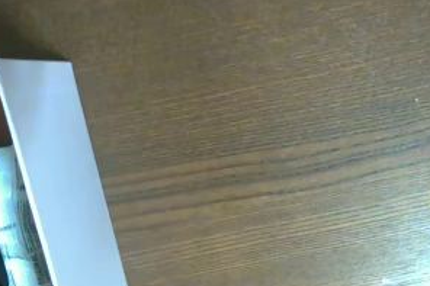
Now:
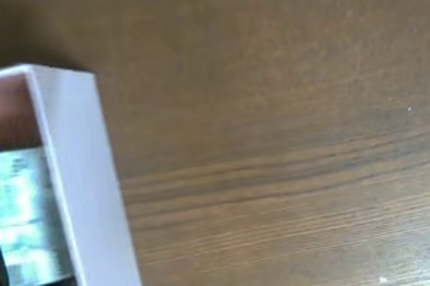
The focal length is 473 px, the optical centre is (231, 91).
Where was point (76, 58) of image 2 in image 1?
[51, 44]
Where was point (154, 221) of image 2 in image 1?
[141, 222]
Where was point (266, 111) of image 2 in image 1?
[262, 102]
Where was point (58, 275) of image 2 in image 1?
[37, 284]
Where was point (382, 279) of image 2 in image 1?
[385, 280]
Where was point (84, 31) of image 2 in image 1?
[60, 14]
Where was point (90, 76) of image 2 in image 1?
[67, 64]
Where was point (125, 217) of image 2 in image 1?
[109, 218]
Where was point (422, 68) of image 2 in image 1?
out of view
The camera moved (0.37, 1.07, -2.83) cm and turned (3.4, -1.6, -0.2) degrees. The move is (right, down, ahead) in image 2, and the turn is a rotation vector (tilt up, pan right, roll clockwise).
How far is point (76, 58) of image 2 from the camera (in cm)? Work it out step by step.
Same point in image 1: (51, 44)
Lens distortion: small
With the camera's turn undone = (51, 44) rotated by (-3.4, 1.6, 0.2) degrees = (67, 72)
Shift in y = 72 - 58 = 14 px
Pixels from centre = 72 - 91 = -19 px
Depth = (focal length * move down - pixels from centre * move ahead) / shift = (473 * 1.07 - (-19) * (-2.83)) / 14 = (506.11 - 53.77) / 14 = 452.34 / 14 = 32.3 cm
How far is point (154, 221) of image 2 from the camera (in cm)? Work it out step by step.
Same point in image 1: (141, 222)
Lens distortion: small
With the camera's turn undone = (141, 222) rotated by (-3.4, 1.6, 0.2) degrees = (153, 252)
Shift in y = 252 - 221 = 31 px
Pixels from centre = 252 - 91 = 161 px
Depth = (focal length * move down - pixels from centre * move ahead) / shift = (473 * 1.07 - 161 * (-2.83)) / 31 = (506.11 - (-455.63)) / 31 = 961.74 / 31 = 31.0 cm
